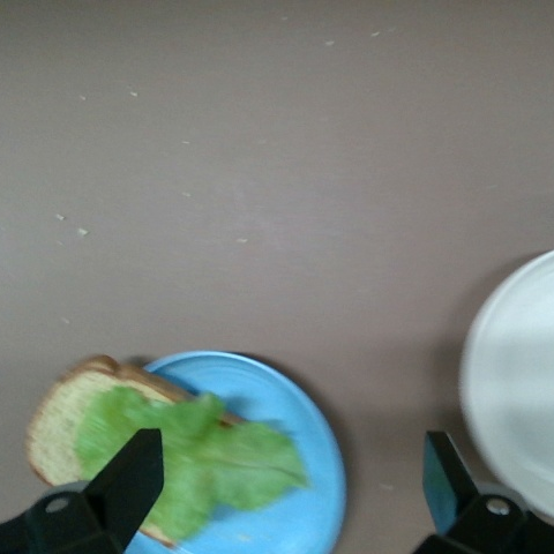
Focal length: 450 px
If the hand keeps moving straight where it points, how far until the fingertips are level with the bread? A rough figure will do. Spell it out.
Fifteen centimetres
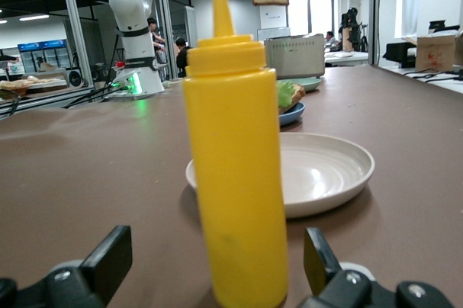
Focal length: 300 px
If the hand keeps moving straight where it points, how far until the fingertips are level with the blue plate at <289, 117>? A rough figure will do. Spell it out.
Thirty-eight centimetres
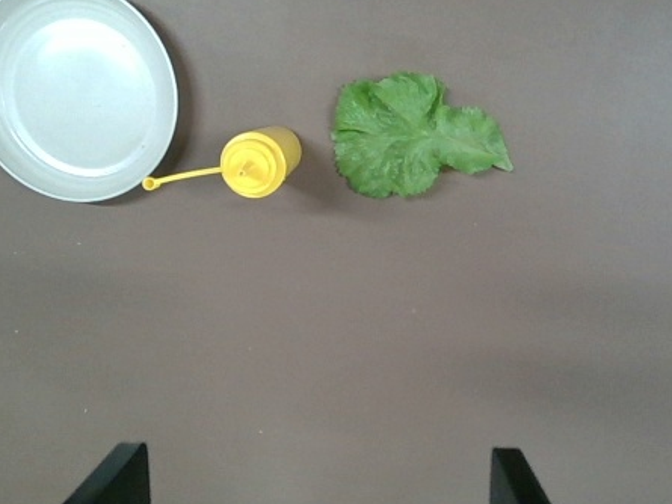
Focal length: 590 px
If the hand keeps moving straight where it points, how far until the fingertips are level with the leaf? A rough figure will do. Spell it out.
Thirty-nine centimetres
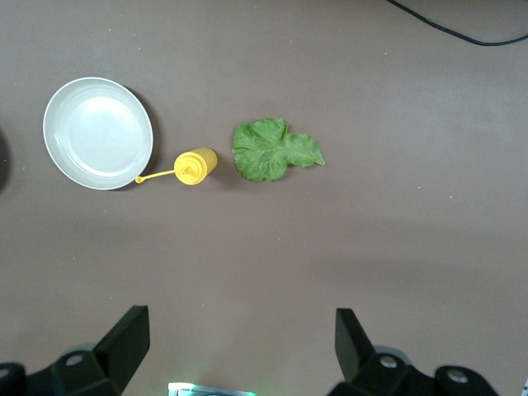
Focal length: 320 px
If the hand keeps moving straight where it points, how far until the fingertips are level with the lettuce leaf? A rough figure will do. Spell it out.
Forty-three centimetres
